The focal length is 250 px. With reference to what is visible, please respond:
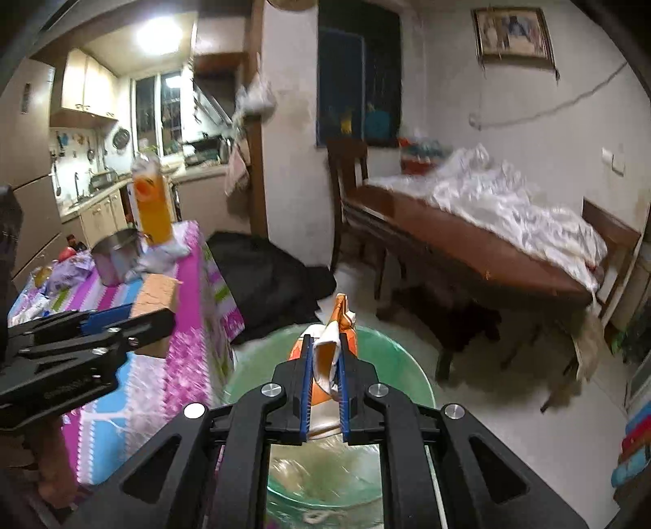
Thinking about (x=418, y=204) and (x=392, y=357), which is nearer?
(x=392, y=357)

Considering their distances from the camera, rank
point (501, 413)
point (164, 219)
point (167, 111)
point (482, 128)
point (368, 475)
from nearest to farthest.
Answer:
point (368, 475)
point (164, 219)
point (501, 413)
point (482, 128)
point (167, 111)

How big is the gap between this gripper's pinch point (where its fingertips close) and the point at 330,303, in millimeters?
1446

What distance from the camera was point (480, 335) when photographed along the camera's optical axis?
1.234 metres

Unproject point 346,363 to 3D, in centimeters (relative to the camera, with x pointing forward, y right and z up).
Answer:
(9.7, 0.9, -3.4)

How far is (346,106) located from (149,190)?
1506mm

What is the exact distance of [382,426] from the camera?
0.065 m

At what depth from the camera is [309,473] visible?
0.904 feet

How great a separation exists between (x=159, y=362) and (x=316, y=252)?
163.3cm

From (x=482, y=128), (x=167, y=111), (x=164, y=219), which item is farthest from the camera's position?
(x=167, y=111)

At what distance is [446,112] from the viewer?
1450 millimetres

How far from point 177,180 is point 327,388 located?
1769 millimetres

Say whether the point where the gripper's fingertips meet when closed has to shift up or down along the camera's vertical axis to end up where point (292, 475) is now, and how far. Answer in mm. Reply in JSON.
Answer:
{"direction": "down", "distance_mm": 238}

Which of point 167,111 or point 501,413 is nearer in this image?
point 501,413

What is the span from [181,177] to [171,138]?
213.2cm

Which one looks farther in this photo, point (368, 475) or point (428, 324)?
point (428, 324)

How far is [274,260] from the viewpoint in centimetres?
154.1

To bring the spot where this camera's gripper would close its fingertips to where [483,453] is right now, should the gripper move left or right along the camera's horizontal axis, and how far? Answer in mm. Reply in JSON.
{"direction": "right", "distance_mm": 45}

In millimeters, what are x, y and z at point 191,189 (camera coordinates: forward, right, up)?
(1449, -915, 599)

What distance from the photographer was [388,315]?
54.48 inches

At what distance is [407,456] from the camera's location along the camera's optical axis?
50mm

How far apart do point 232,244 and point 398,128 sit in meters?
1.629

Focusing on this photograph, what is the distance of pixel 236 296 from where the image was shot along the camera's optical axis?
4.116 ft

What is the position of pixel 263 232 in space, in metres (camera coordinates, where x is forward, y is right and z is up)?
(1.619, -0.418, 0.306)

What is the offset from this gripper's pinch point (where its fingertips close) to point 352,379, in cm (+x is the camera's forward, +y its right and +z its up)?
(-4.1, 0.9, -0.1)

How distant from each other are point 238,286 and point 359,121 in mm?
1442

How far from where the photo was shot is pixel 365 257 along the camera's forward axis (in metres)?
1.977
